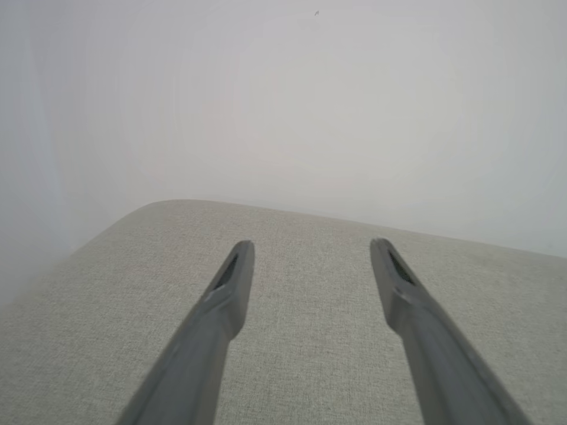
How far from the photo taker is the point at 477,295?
33.6cm

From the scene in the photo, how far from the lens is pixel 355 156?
64.2 centimetres

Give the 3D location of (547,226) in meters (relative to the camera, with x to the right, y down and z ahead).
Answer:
(0.661, 0.038, 0.652)

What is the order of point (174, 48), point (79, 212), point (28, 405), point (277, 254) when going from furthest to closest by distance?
point (79, 212), point (174, 48), point (277, 254), point (28, 405)

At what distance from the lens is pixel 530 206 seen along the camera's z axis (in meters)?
0.637

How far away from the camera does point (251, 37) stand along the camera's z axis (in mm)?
557

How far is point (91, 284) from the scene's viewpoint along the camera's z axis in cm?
33.1

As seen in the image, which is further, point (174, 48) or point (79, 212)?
point (79, 212)

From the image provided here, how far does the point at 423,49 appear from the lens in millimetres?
525

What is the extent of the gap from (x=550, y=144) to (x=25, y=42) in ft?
3.756

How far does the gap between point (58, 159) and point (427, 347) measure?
0.911m

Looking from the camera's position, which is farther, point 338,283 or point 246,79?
point 246,79

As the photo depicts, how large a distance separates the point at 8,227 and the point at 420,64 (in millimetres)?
970

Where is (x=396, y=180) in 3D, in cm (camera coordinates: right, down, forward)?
(26.1, -7.5, 65.2)

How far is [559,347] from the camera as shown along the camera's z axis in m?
0.269

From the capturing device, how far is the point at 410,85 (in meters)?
0.560

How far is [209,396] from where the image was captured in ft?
0.221

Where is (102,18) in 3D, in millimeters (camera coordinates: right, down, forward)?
(-359, -386, 586)

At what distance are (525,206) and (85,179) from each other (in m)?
1.083

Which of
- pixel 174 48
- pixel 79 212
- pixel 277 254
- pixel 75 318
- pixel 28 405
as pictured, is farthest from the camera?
pixel 79 212

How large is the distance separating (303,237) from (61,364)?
29.2 cm

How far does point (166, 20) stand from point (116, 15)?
103 mm

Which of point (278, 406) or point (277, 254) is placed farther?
point (277, 254)
